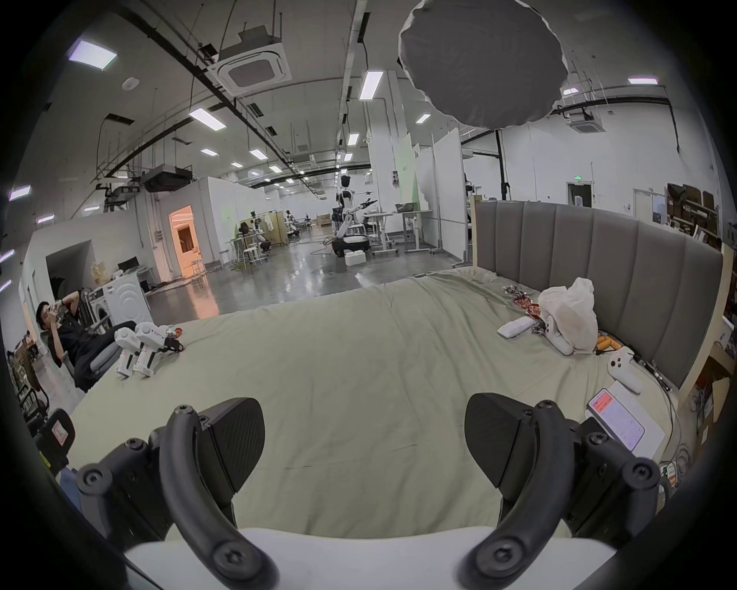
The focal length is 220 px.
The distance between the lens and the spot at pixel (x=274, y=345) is 635 millimeters.
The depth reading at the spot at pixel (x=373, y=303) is 839 millimeters.
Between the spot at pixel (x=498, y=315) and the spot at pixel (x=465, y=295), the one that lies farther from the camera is the spot at pixel (x=465, y=295).
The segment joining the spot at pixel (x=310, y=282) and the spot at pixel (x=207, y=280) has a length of 3395 millimeters.
